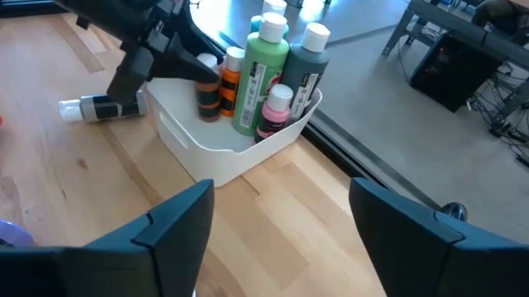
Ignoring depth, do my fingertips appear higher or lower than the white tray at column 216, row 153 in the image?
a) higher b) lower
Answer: b
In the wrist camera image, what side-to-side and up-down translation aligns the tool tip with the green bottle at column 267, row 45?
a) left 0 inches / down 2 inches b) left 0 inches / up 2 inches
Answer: b
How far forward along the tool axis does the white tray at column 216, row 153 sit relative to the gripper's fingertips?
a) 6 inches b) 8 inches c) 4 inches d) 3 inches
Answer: a
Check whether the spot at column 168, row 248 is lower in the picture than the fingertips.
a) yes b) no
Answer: a
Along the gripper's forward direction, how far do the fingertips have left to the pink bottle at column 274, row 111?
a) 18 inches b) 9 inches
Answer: b
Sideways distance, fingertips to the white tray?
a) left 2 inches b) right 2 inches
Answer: a
